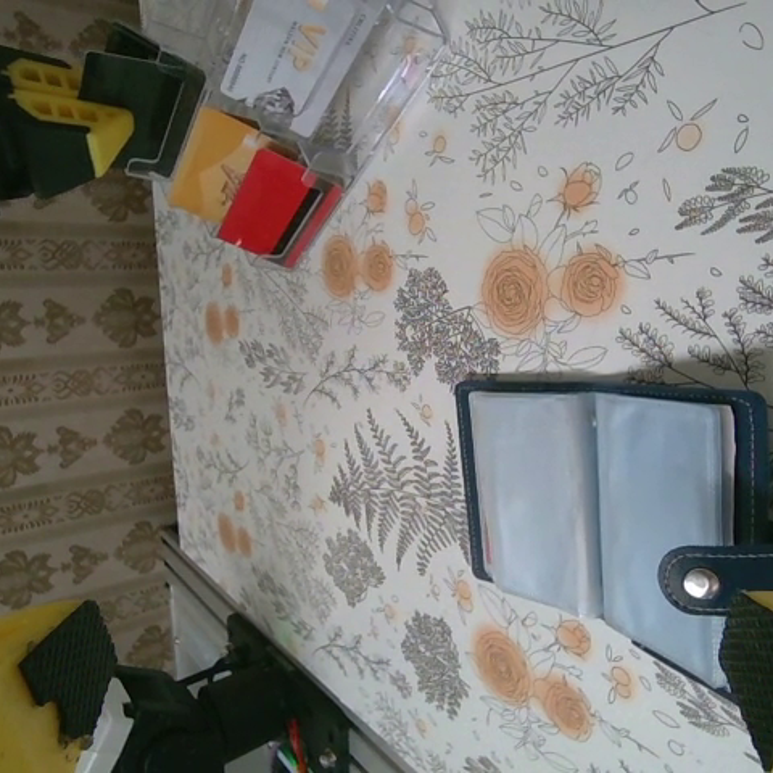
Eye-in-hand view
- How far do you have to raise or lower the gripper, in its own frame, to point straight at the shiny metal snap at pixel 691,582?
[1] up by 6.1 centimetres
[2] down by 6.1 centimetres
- 2
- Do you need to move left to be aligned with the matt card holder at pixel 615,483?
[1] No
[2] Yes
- 1
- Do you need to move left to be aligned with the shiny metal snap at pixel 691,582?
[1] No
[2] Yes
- 1
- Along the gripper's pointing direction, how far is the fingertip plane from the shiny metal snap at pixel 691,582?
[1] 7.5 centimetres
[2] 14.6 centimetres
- 1
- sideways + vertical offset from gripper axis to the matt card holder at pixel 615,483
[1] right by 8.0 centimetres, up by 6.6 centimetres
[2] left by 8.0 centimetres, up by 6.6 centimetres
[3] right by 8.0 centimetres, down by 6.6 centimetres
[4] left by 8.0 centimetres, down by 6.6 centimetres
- 3
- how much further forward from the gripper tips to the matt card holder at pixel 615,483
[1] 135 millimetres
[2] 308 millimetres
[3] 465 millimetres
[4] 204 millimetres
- 1
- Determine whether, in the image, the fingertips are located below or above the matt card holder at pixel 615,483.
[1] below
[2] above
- 1
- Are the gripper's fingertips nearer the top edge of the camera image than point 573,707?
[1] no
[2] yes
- 2
